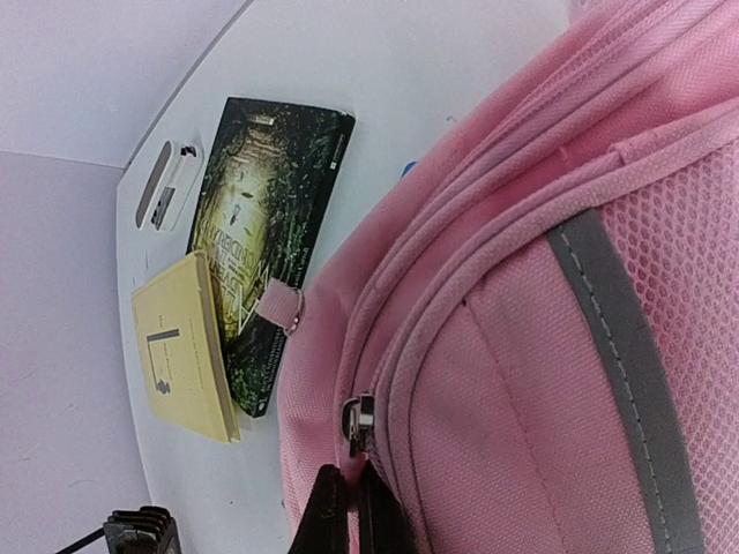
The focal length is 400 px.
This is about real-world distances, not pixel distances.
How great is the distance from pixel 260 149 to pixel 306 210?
7.4cm

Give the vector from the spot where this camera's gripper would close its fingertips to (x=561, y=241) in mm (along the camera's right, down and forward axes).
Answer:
(51, -61, 3)

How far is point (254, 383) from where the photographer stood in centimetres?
26.4

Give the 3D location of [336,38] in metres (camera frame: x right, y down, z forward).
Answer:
(-0.017, -0.164, 0.240)

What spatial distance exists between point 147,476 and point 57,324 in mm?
265

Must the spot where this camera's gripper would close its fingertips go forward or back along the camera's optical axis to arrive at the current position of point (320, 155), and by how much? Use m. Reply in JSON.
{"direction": "forward", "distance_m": 0.132}

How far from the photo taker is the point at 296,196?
0.783ft

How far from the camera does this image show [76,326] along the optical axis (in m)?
0.505

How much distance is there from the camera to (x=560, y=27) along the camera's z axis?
0.143 meters

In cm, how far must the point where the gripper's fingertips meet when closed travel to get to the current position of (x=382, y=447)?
0.9

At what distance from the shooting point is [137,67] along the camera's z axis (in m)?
0.419

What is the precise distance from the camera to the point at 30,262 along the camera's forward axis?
1.534ft

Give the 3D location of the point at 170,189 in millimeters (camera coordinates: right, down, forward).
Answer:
(-188, -87, 356)

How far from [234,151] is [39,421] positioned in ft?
1.610

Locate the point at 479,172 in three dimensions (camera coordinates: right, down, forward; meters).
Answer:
(0.035, -0.031, 0.113)

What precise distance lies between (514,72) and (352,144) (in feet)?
0.337

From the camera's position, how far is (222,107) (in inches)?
13.37

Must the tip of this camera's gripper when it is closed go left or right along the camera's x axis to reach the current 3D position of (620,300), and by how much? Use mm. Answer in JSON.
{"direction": "right", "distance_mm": 65}

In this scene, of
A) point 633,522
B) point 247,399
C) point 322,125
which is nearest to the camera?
point 633,522

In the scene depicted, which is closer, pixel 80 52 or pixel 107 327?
pixel 80 52

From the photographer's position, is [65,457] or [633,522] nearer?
[633,522]

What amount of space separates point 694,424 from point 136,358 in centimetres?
57.2

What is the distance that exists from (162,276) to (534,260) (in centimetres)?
32.9

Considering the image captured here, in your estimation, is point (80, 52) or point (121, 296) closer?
point (80, 52)

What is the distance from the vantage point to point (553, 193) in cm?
9.9

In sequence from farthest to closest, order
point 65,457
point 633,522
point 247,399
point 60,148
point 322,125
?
point 60,148 > point 65,457 > point 247,399 > point 322,125 > point 633,522

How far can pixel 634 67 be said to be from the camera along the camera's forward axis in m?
0.090
